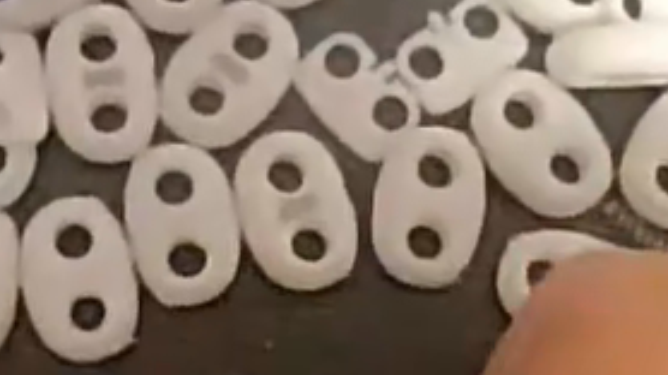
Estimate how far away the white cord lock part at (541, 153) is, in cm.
21.3
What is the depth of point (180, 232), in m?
0.206
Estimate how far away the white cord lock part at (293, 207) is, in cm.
20.9
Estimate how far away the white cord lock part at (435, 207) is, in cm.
21.1
